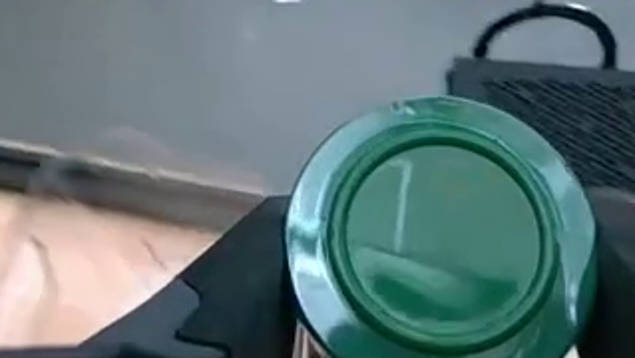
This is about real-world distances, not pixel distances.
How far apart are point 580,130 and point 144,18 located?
1.244 m

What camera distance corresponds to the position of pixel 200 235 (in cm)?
36.5

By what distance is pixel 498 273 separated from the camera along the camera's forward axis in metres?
0.081

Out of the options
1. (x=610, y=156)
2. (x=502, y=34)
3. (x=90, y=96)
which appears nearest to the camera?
(x=610, y=156)

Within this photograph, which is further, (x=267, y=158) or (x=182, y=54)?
(x=182, y=54)

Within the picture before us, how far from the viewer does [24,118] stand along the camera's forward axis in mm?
1448

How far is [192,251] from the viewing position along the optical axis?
0.361m

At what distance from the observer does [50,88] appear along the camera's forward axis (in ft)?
4.870

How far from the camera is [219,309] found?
0.230 ft

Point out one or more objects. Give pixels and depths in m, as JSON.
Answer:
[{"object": "green-lidded spice jar", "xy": [438, 249], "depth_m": 0.082}]

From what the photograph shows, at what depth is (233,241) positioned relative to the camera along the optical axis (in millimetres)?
88

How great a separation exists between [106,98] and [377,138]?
1.471 meters

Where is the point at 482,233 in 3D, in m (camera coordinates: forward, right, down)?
(0.082, 0.021, 0.007)

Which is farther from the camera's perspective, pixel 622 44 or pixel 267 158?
pixel 622 44

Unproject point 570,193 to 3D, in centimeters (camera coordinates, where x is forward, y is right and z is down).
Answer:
(8.4, 3.4, 0.2)

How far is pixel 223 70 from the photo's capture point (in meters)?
1.501

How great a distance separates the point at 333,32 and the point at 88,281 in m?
1.267
